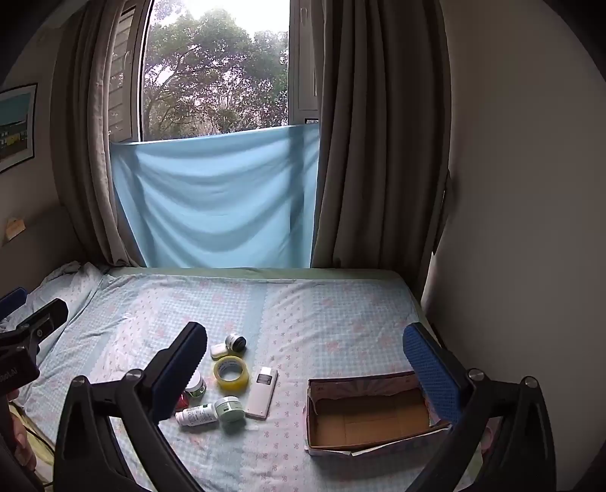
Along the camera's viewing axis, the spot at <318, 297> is 876 mm out.
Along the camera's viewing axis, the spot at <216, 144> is 979 mm out.
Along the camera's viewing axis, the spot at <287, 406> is 511 mm out.
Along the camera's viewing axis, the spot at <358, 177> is 858 mm out.
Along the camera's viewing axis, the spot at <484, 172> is 577 mm out.
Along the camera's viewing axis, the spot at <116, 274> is 964 mm out.
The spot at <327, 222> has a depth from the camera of 976 mm.
